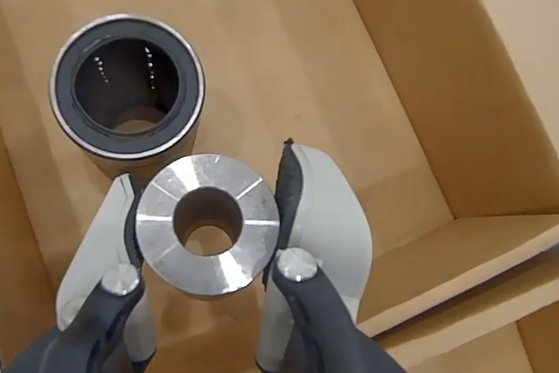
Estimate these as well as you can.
Determine whether the dark bearing sleeve is narrower than 7 cm. Answer yes or no.
Yes.
If I'm looking through this camera, how far away is the dark bearing sleeve in cm? No need to be exact.
13 cm.
